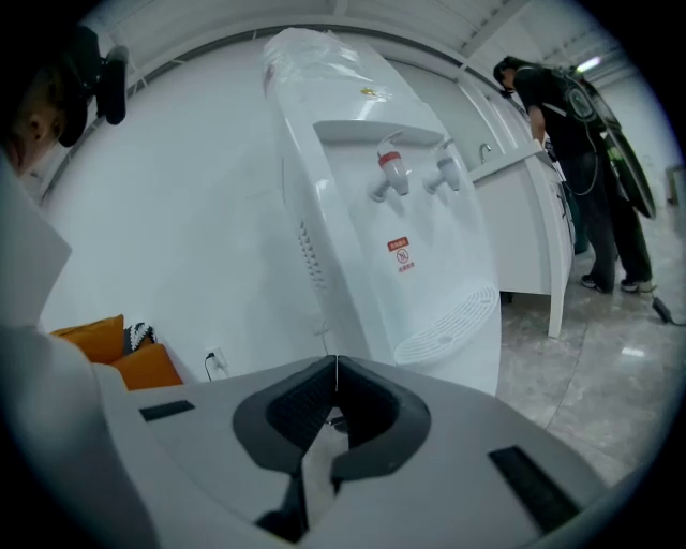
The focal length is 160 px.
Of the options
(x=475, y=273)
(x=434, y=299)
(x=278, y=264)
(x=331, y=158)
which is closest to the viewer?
(x=331, y=158)

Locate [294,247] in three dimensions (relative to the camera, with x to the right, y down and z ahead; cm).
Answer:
(-17.5, -10.4, 57.4)

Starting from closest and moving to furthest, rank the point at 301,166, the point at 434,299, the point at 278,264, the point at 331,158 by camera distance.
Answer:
the point at 301,166 → the point at 331,158 → the point at 434,299 → the point at 278,264

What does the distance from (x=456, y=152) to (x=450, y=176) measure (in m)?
0.109

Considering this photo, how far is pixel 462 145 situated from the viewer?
78.9cm

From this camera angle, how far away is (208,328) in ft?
1.652

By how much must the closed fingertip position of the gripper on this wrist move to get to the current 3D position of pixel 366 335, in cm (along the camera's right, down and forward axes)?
(3.0, 0.4, 4.3)

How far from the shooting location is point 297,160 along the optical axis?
140mm

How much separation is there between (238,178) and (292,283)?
47.8 cm

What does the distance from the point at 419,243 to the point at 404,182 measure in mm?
89

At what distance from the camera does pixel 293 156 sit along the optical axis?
14.6 cm

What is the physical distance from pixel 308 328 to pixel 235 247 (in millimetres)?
408

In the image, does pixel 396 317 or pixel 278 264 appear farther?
pixel 278 264

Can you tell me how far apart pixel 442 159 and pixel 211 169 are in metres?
0.805

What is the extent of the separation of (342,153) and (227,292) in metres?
0.586

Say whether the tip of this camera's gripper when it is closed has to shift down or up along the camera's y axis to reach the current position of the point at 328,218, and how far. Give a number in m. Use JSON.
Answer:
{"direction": "up", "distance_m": 0.105}

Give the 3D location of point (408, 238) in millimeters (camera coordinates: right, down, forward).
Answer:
(88, -49, 202)

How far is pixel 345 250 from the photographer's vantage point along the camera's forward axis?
14.6 centimetres

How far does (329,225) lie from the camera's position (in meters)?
0.143

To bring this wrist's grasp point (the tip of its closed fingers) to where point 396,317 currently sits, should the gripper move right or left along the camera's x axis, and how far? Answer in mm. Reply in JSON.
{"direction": "right", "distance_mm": 74}

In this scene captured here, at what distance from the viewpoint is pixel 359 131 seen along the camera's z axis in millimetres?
165

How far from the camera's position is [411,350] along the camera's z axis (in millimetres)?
171

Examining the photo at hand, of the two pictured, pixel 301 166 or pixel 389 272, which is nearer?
pixel 301 166

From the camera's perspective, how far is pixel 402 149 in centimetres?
20.5

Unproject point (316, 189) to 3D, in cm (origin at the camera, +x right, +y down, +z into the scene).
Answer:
(-2.4, -8.0, 13.9)

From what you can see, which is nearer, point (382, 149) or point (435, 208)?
point (382, 149)

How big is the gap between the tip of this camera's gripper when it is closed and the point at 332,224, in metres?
0.106
